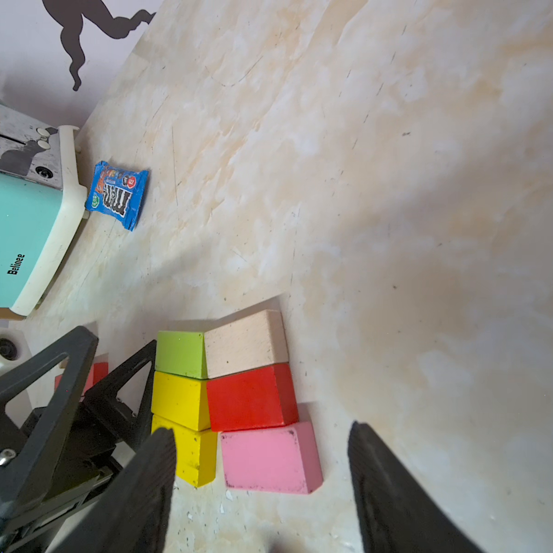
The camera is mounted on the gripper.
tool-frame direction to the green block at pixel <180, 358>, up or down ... down
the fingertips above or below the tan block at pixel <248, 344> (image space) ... below
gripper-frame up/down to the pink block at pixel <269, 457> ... down: 0.076 meters
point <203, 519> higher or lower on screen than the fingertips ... lower
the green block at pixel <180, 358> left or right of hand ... left
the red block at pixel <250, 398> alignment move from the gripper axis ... left: 0.007 meters, then down: 0.061 meters
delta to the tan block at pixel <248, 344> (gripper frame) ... left: 0.009 meters, then down: 0.041 meters, then forward: 0.092 meters
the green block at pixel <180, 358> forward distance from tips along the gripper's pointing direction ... 0.119 meters
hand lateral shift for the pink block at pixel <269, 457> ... right: 0.004 meters
